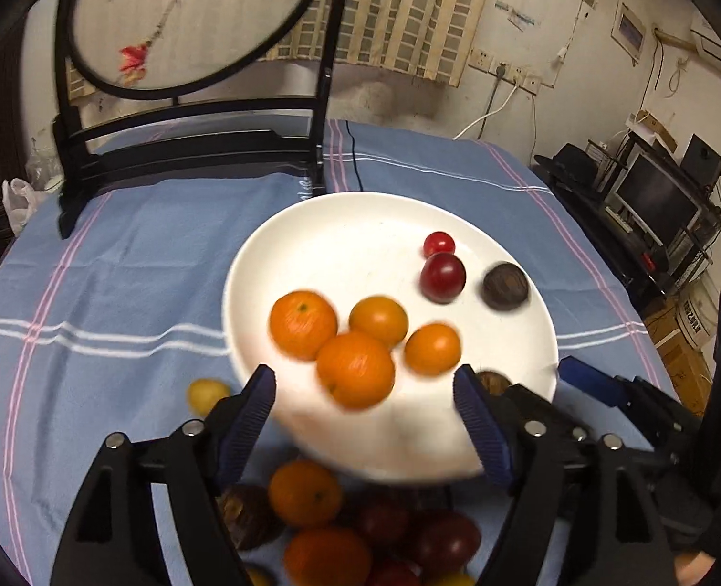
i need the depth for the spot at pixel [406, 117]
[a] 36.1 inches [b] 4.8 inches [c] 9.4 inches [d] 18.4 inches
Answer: [a]
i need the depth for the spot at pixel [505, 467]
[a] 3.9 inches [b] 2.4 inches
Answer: [b]
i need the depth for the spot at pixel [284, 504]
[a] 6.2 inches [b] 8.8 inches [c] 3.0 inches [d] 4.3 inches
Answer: [d]
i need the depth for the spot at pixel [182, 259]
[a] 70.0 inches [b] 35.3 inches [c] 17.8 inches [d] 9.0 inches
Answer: [d]
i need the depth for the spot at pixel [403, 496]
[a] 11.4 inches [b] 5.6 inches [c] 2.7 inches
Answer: [b]
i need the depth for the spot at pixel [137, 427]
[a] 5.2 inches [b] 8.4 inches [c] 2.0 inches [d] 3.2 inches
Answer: [a]
